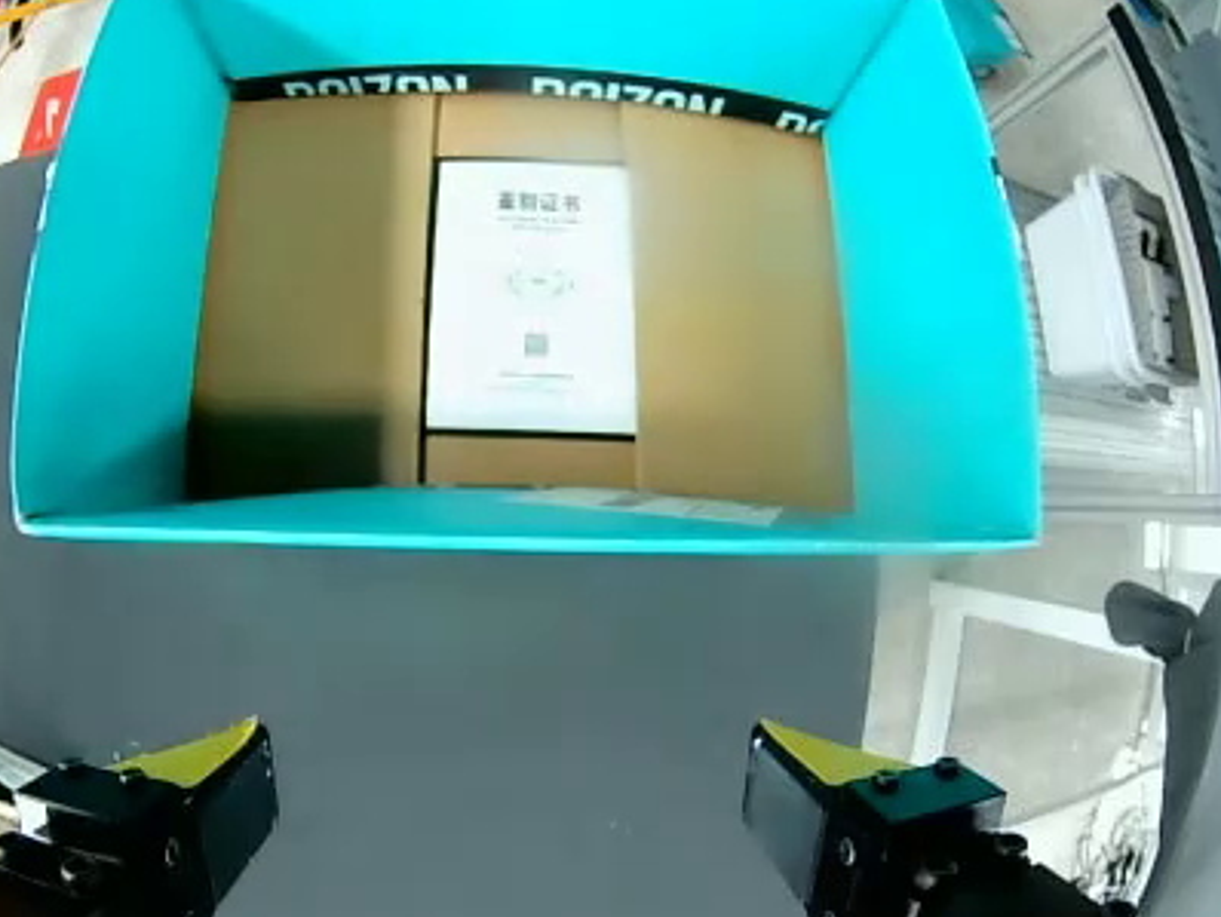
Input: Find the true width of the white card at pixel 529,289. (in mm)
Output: 113 millimetres
